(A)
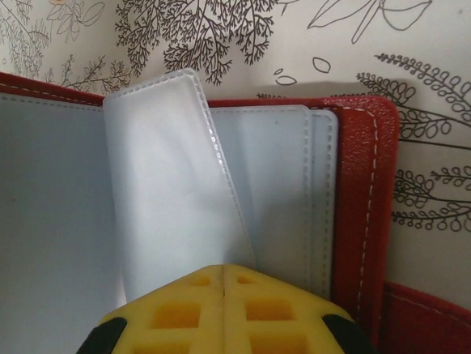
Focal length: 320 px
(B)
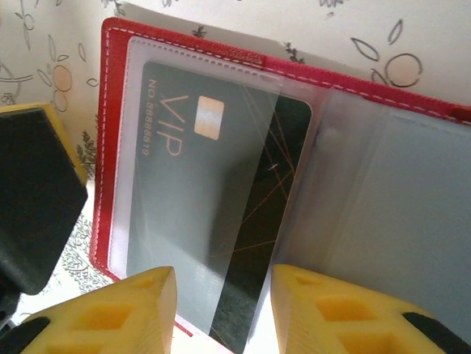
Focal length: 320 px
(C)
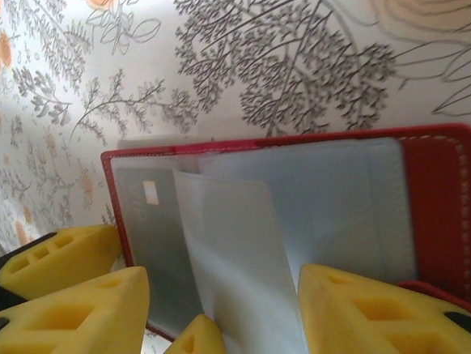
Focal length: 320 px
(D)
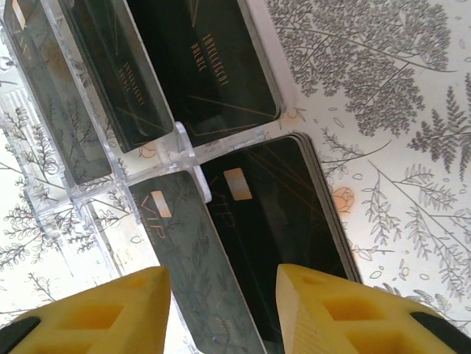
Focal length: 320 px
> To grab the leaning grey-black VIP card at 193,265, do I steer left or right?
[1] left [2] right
1
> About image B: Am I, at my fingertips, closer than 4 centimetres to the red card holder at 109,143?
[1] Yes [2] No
2
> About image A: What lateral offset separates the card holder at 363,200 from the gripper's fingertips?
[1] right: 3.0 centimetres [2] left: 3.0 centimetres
1
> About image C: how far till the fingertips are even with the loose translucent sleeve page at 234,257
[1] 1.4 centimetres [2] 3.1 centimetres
1
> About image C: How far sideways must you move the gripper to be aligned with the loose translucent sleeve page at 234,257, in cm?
right: 0.4 centimetres
